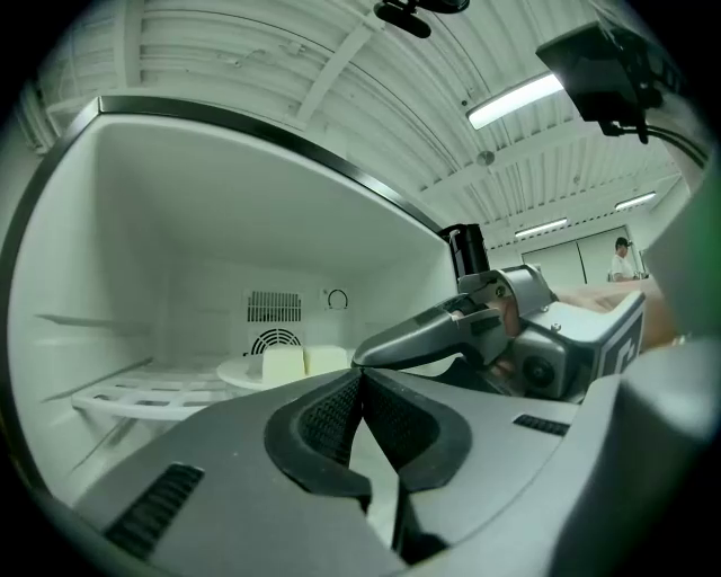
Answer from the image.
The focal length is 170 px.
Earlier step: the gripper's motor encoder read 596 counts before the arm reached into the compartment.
Q1. How far back from the lens is the spot near 275,337? A rough figure will do.
A1. Approximately 1 ft.

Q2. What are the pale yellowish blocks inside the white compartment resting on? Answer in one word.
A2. Plate

Q3. Can you tell me which is farther away, the surface at 439,147 or the surface at 424,176?
A3. The surface at 424,176.

Q4. Who's closer to the camera, the surface at 282,291 or the surface at 417,185?
A4. The surface at 282,291.

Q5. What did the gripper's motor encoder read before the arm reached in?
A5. It read 596 counts.

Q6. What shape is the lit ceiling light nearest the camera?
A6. It is a long, narrow rectangle.

Q7. Find the distance between the surface at 456,185 and the spot near 275,337. A rough figure will do.
A7. Approximately 10 ft.

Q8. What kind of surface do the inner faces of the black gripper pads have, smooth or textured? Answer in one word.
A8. Textured

